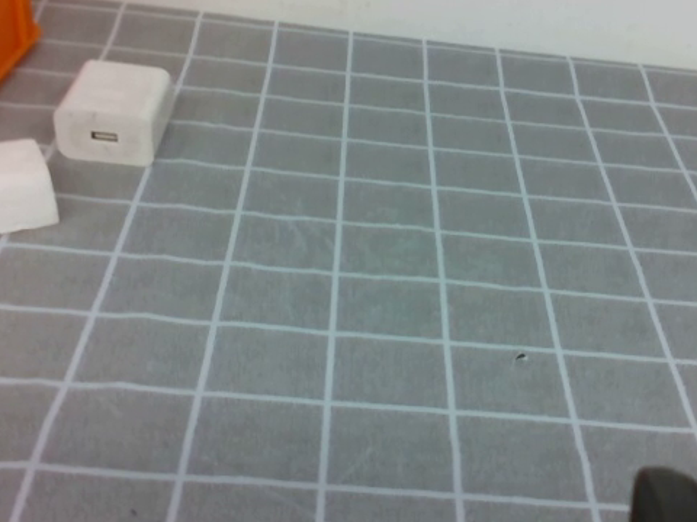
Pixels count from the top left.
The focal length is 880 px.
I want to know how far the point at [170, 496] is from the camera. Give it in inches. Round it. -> 12 in or so.
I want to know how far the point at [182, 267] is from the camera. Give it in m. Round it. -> I'd say 0.41 m.
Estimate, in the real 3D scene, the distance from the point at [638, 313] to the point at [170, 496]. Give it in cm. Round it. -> I get 23 cm.
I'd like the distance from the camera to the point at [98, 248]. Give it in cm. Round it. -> Roughly 41 cm.
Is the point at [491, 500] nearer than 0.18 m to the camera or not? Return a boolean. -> false
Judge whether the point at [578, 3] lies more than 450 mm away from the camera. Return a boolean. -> true
